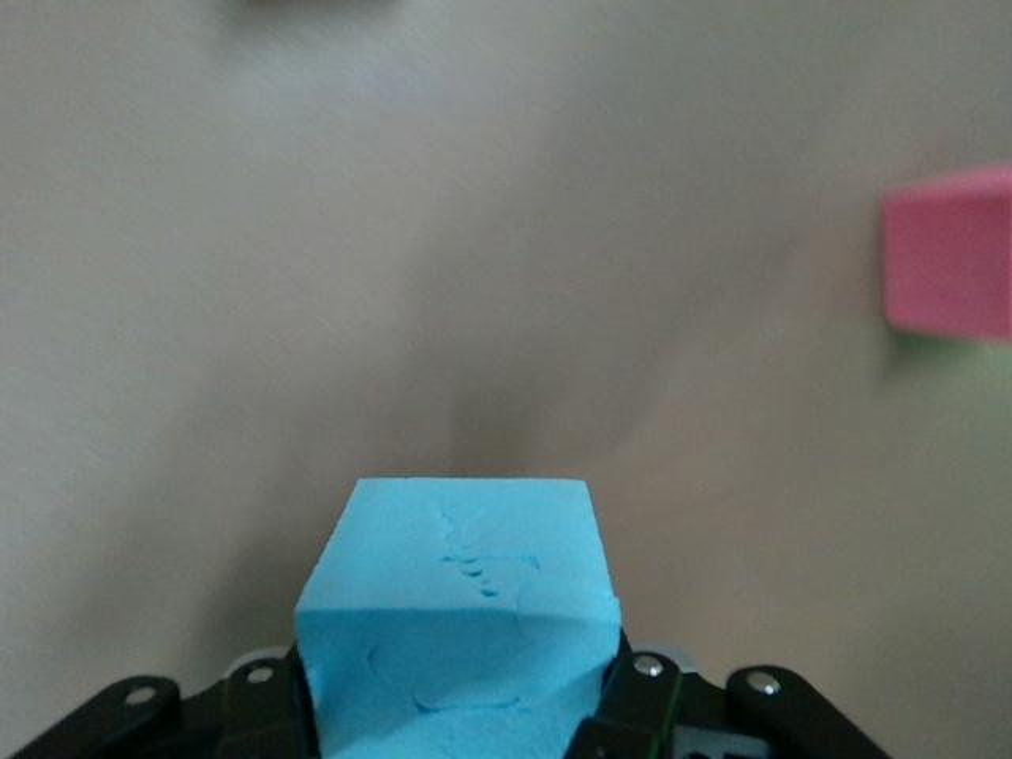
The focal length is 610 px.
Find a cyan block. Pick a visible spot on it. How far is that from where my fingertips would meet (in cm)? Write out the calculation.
Where the fingertips would meet: pixel (469, 604), depth: about 16.4 cm
Cyan block: pixel (459, 620), depth: about 11.3 cm
Forward = object depth - fingertip depth = 11.3 - 16.4 = -5.1 cm
Right of the fingertips: about 0.2 cm
Down from the fingertips: about -1.6 cm
Distance = sqrt(forward^2 + right^2 + down^2) = sqrt((-5.1)^2 + 0.2^2 + (-1.6)^2) = 5.3 cm
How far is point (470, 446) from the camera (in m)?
0.25
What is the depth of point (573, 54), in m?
0.22
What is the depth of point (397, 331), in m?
0.23
